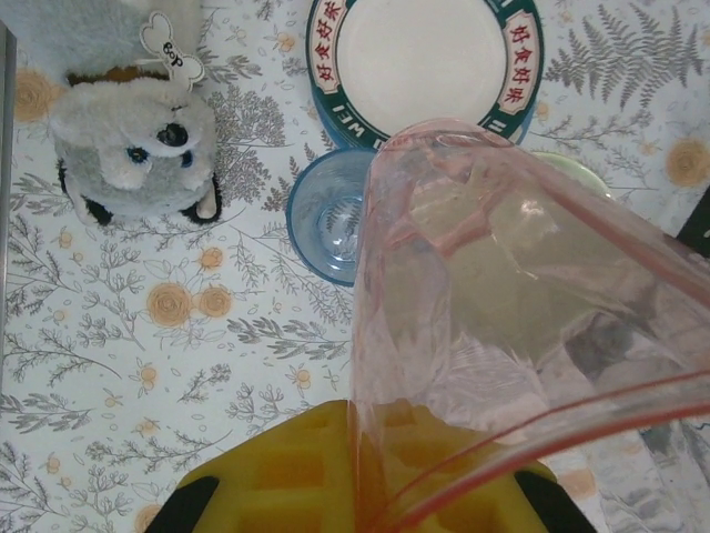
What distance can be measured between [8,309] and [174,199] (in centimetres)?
19.7

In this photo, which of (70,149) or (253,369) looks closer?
(70,149)

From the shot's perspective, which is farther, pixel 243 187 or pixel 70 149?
pixel 243 187

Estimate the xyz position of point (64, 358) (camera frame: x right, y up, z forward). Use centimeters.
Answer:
(-26.4, -8.2, 38.4)

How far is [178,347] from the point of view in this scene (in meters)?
0.390

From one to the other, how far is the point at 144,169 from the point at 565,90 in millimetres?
374

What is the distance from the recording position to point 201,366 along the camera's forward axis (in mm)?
391

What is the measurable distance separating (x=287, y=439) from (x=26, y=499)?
459 millimetres

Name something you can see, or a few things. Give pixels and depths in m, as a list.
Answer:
- grey plush toy (133, 156): 0.305 m

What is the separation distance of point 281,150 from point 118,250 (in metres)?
0.171

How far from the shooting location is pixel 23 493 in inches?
15.17

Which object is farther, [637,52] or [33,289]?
[637,52]

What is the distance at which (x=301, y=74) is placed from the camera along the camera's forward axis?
0.390 m

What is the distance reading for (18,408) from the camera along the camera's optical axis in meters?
0.383

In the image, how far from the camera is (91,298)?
0.384m

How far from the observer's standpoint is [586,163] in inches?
16.03

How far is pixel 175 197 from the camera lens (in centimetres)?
33.3

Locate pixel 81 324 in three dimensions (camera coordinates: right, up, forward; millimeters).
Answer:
(-249, -52, 384)
